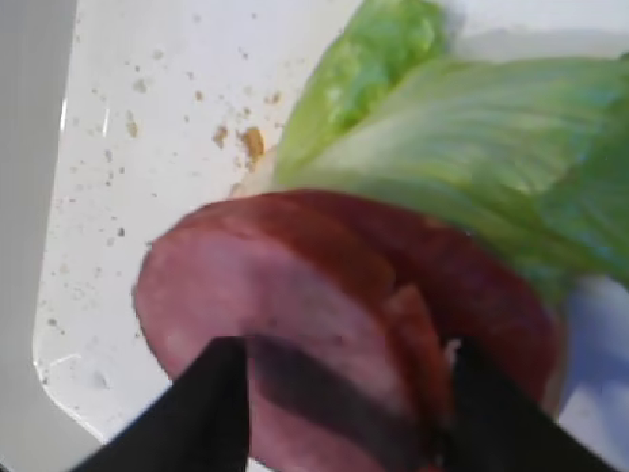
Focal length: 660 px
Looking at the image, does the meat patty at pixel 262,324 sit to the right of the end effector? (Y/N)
N

